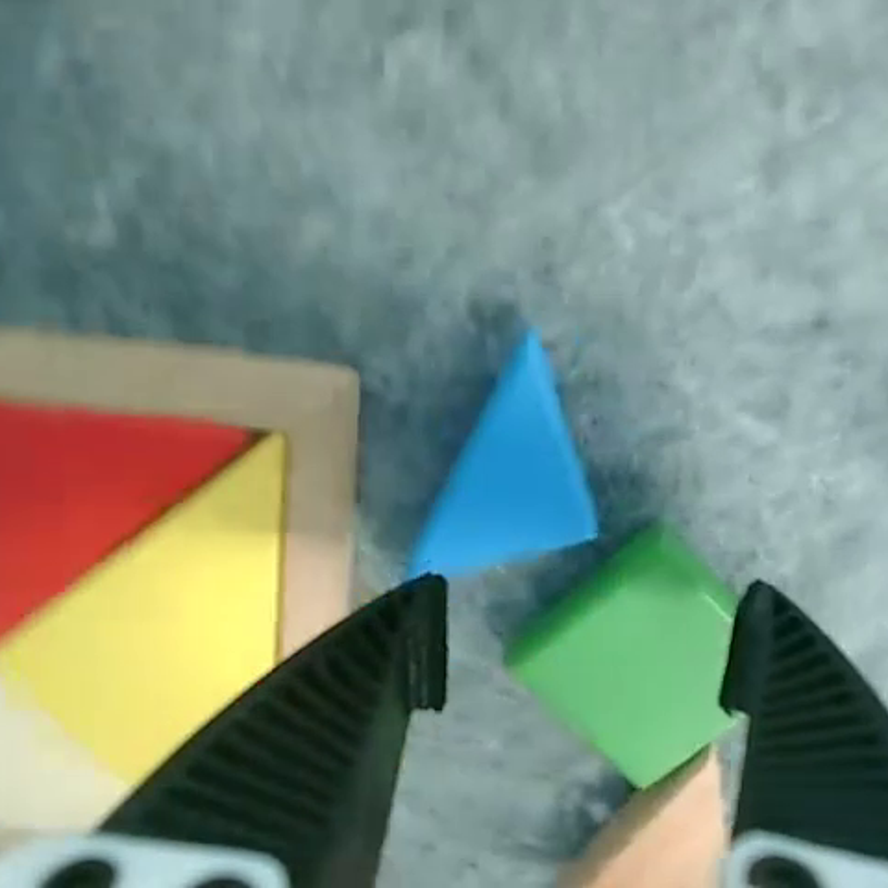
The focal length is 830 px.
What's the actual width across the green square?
3.6 cm
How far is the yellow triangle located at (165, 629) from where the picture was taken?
13.9 cm
